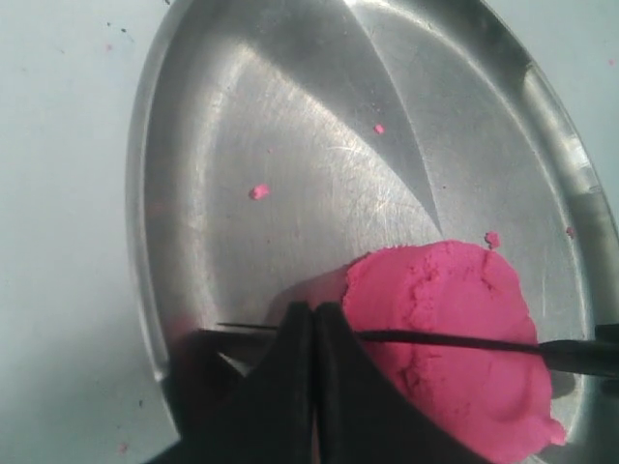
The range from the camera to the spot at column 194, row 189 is 0.133m.
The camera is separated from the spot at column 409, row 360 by 0.123m.
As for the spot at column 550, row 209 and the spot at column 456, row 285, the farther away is the spot at column 550, row 209.
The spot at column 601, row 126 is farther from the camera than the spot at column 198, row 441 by 0.270m.
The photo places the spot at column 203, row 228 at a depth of 0.130m.
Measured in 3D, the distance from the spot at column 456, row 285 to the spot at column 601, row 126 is 0.266m.
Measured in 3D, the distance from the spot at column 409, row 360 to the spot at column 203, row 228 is 0.065m.
